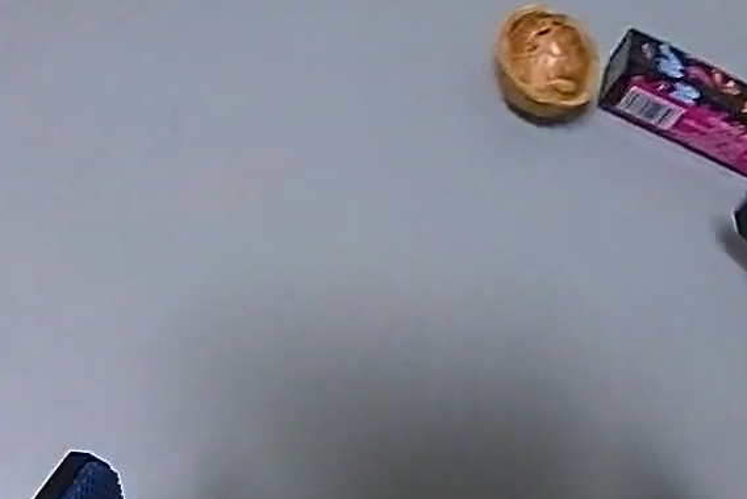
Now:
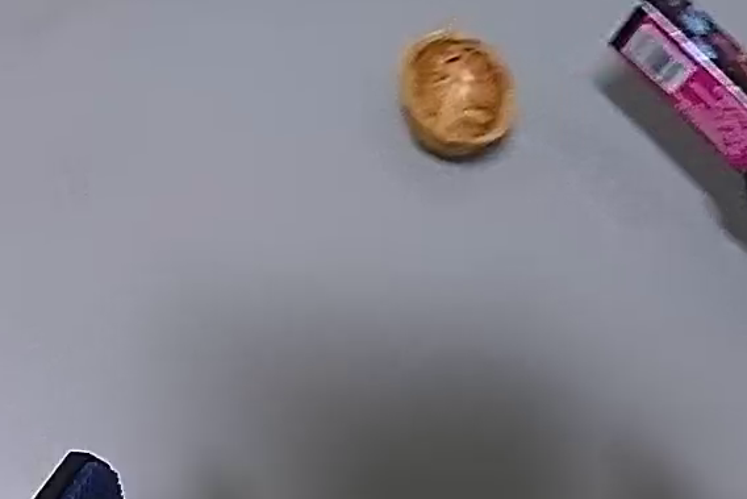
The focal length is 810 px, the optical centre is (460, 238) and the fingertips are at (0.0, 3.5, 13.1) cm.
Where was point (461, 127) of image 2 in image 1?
[550, 91]
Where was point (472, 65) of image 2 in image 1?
[560, 38]
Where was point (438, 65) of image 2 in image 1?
[530, 36]
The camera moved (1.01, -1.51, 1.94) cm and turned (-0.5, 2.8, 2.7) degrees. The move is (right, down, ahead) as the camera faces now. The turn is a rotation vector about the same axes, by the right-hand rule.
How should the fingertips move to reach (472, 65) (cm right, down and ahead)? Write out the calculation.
Same point in image 1: (560, 38)
Lens distortion: too large to triangulate
Depth ≈ 22.6 cm
Right of the camera = (x - centre x) * depth / focal length = (472 - 460) * 22.6 / 810 = 0.3 cm
Down from the camera = (y - centre y) * depth / focal length = (65 - 238) * 22.6 / 810 = -4.8 cm
Offset = (right, down, depth) - fingertips = (0.3, -4.8, 22.6) - (0.0, 3.5, 13.1) = (0.3, -8.3, 9.5) cm
Would the fingertips close on that exact spot? no
